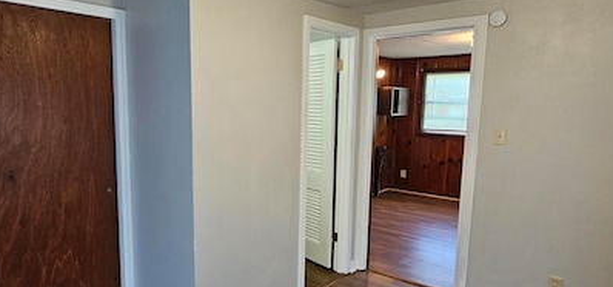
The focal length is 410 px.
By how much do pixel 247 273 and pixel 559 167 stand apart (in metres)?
2.01

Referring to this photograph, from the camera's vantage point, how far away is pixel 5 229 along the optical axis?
6.59ft

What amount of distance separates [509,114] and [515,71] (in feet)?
0.89

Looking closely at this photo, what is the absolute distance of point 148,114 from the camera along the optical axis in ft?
7.69

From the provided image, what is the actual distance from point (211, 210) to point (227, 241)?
24 centimetres

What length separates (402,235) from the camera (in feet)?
15.2

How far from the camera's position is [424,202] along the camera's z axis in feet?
20.5

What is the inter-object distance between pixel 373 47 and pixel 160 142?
1863 mm

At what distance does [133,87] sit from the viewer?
2.42 meters

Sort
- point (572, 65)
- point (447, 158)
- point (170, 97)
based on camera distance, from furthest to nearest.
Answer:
point (447, 158) → point (572, 65) → point (170, 97)

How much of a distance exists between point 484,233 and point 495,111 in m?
0.83

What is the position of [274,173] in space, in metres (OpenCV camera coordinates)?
(-0.21, 0.20, 2.64)

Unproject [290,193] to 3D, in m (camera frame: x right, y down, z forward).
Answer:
(-0.12, 0.34, 2.80)

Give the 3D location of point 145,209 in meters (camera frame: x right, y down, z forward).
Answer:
(-1.00, 0.41, 2.45)

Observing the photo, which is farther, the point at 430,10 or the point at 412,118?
the point at 412,118

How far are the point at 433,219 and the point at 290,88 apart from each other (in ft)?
11.0

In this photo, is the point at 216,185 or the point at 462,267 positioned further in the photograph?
the point at 462,267

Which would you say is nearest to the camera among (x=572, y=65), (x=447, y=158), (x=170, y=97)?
(x=170, y=97)

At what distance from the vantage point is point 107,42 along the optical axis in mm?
2398

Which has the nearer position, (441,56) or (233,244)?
(233,244)

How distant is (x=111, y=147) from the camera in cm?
246

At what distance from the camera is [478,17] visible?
9.40 feet

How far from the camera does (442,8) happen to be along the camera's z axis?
300cm
